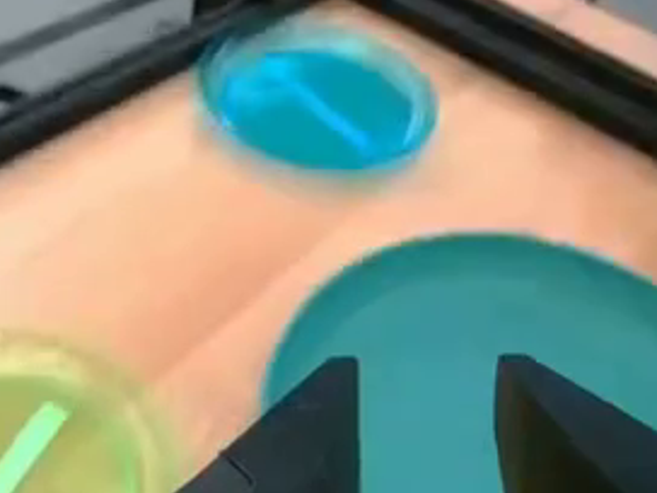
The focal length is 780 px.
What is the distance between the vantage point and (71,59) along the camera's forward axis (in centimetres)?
197.9

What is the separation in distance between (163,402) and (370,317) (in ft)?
0.35

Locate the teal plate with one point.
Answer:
[537,341]

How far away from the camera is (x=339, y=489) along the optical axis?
0.258 feet

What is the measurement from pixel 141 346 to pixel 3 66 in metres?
1.75

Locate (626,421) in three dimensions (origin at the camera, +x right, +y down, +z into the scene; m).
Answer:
(0.032, 0.019, 0.082)

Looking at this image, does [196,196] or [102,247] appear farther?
[196,196]

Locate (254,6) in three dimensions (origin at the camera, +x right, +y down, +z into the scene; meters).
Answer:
(-0.053, -0.176, 0.578)

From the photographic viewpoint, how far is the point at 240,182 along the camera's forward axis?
1.505 feet

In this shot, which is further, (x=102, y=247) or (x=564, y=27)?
(x=564, y=27)

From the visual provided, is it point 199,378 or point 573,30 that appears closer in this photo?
point 199,378

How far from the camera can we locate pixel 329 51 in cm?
56.4

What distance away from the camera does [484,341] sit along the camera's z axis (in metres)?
0.40

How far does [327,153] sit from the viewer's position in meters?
0.49

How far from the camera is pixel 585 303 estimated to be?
0.42 m

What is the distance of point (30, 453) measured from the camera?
319 millimetres

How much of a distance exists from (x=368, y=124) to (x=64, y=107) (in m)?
0.19

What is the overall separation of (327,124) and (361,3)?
0.577 feet
